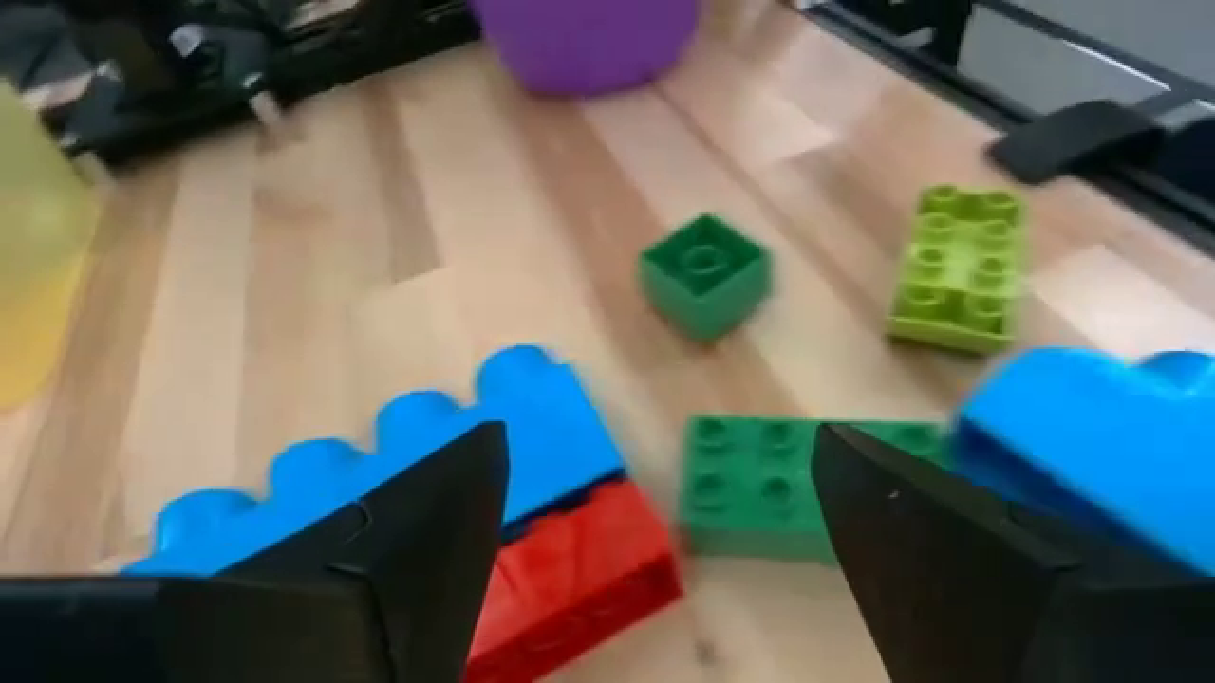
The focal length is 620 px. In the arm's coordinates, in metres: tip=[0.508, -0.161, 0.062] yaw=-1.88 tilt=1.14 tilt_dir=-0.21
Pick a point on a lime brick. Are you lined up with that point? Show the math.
Lime brick: pixel (959, 266)
Going straight down, the gripper lands at: (705, 597)
Gap right in the picture ≈ 0.088 m
Gap up in the picture ≈ 0.083 m
Picture right, in the arm's axes = (cos(yaw), sin(yaw)) = (cos(-1.88), sin(-1.88)) = (-0.304, -0.953)
Picture up, in the arm's axes = (-sin(yaw), cos(yaw)) = (0.953, -0.304)
Move = gap right · picture right + gap up · picture up = 0.088 · (-0.304, -0.953) + 0.083 · (0.953, -0.304) = (0.052, -0.109) m
Target = tip + move = (0.508, -0.161) + (0.052, -0.109) = (0.560, -0.270) m
Length of the move = √(0.052² + (-0.109)²) = 0.121 m
Lined up (within 0.02 m)? 0.121 ≥ 0.02, so no
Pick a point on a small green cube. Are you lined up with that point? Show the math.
Small green cube: pixel (707, 276)
Going straight down, the gripper lands at: (705, 597)
Gap right in the picture ≈ 0.013 m
Gap up in the picture ≈ 0.092 m
Picture right, in the arm's axes = (cos(yaw), sin(yaw)) = (cos(-1.88), sin(-1.88)) = (-0.304, -0.953)
Picture up, in the arm's axes = (-sin(yaw), cos(yaw)) = (0.953, -0.304)
Move = gap right · picture right + gap up · picture up = 0.013 · (-0.304, -0.953) + 0.092 · (0.953, -0.304) = (0.084, -0.040) m
Target = tip + move = (0.508, -0.161) + (0.084, -0.040) = (0.592, -0.201) m
Length of the move = √(0.084² + (-0.040)²) = 0.093 m
Lined up (within 0.02 m)? 0.093 ≥ 0.02, so no
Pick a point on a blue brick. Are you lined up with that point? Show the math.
Blue brick: pixel (551, 410)
Going straight down, the gripper lands at: (705, 597)
Gap right in the picture ≈ -0.031 m
Gap up in the picture ≈ 0.036 m
Picture right, in the arm's axes = (cos(yaw), sin(yaw)) = (cos(-1.88), sin(-1.88)) = (-0.304, -0.953)
Picture up, in the arm's axes = (-sin(yaw), cos(yaw)) = (0.953, -0.304)
Move = gap right · picture right + gap up · picture up = -0.031 · (-0.304, -0.953) + 0.036 · (0.953, -0.304) = (0.044, 0.019) m
Target = tip + move = (0.508, -0.161) + (0.044, 0.019) = (0.552, -0.142) m
Length of the move = √(0.044² + 0.019²) = 0.048 m
Lined up (within 0.02 m)? 0.048 ≥ 0.02, so no
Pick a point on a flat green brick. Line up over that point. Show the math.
Flat green brick: pixel (762, 482)
Going straight down, the gripper lands at: (705, 597)
Gap right in the picture ≈ 0.018 m
Gap up in the picture ≈ 0.018 m
Picture right, in the arm's axes = (cos(yaw), sin(yaw)) = (cos(-1.88), sin(-1.88)) = (-0.304, -0.953)
Picture up, in the arm's axes = (-sin(yaw), cos(yaw)) = (0.953, -0.304)
Move = gap right · picture right + gap up · picture up = 0.018 · (-0.304, -0.953) + 0.018 · (0.953, -0.304) = (0.012, -0.023) m
Target = tip + move = (0.508, -0.161) + (0.012, -0.023) = (0.520, -0.184) m
Length of the move = √(0.012² + (-0.023)²) = 0.026 m
Lined up before the move (within 0.02 m)? 0.026 ≥ 0.02, so no
